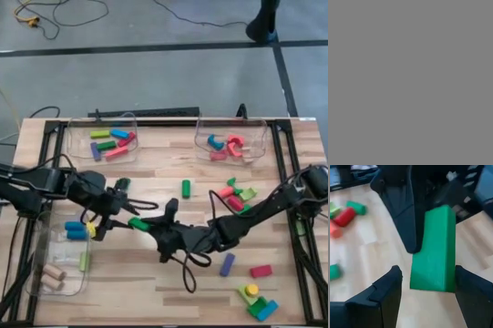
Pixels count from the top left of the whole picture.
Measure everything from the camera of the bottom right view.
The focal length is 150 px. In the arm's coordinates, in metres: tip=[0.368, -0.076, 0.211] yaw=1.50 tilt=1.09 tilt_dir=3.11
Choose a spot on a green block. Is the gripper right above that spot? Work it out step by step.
Green block: at (434, 248)
Where the gripper would land: (427, 273)
Offset right in the picture ≈ 0.006 m
Offset up in the picture ≈ 0.008 m
Picture right, in the arm's axes = (cos(yaw), sin(yaw)) = (cos(1.50), sin(1.50)) = (0.071, 0.997)
Picture up, in the arm's axes = (-sin(yaw), cos(yaw)) = (-0.997, 0.071)
Move = offset right × picture right + offset up × picture up = 0.006 × (0.071, 0.997) + 0.008 × (-0.997, 0.071) = (-0.008, 0.007) m
Goal = tip + move = (0.368, -0.076) + (-0.008, 0.007) = (0.360, -0.069) m
Length of the move = √((-0.008)² + 0.007²) = 0.011 m
Lined up (within 0.02 m)? 0.011 < 0.02, so yes
